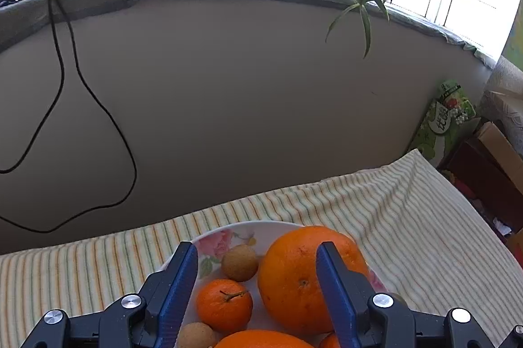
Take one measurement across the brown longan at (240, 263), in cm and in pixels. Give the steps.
Real span ≈ 2.5 cm
Edges: (228, 251), (253, 276)
Apparent span = √((253 − 228)² + (276 − 251)²) = 35 px
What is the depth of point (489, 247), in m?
0.247
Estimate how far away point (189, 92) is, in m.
0.362
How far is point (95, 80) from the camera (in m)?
0.286
